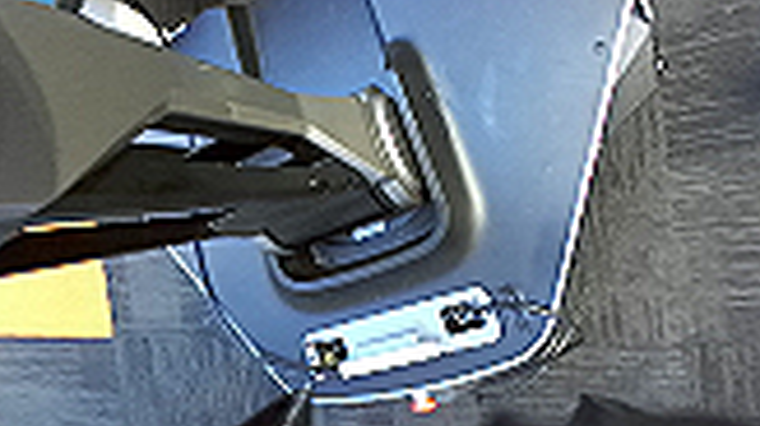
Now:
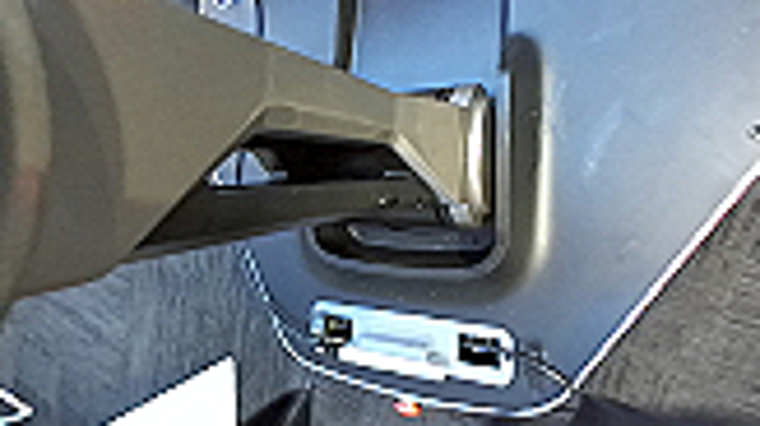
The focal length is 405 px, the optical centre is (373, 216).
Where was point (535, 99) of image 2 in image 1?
[425, 85]
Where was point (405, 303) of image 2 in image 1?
[383, 300]
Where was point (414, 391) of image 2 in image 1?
[422, 381]
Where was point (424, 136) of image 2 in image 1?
[333, 124]
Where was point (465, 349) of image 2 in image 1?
[449, 321]
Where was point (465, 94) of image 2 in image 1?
[362, 94]
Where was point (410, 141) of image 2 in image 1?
[321, 130]
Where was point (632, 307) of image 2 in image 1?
[571, 215]
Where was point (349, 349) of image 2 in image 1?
[348, 363]
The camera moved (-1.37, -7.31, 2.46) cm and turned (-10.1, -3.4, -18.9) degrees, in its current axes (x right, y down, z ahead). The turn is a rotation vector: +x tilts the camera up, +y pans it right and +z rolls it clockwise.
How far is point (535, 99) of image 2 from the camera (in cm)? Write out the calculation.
Same point in image 1: (425, 85)
Lens distortion: small
Without the rotation = (425, 85) rotated by (10.1, 3.4, 18.9) degrees = (510, 31)
Shift in y = 31 - 99 = -68 px
Pixels from centre = 31 - 216 = -185 px
Depth = (focal length * move down - pixels from centre * move ahead) / shift = (405 * (-7.31) - (-185) * 2.46) / (-68) = (-2960.55 - (-455.1)) / (-68) = -2505.45 / (-68) = 36.8 cm
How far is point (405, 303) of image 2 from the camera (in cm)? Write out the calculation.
Same point in image 1: (383, 300)
Lens distortion: small
Without the rotation = (383, 300) rotated by (10.1, 3.4, 18.9) degrees = (391, 231)
Shift in y = 231 - 303 = -72 px
Pixels from centre = 231 - 216 = 15 px
Depth = (focal length * move down - pixels from centre * move ahead) / shift = (405 * (-7.31) - 15 * 2.46) / (-72) = (-2960.55 - 36.9) / (-72) = -2997.45 / (-72) = 41.6 cm
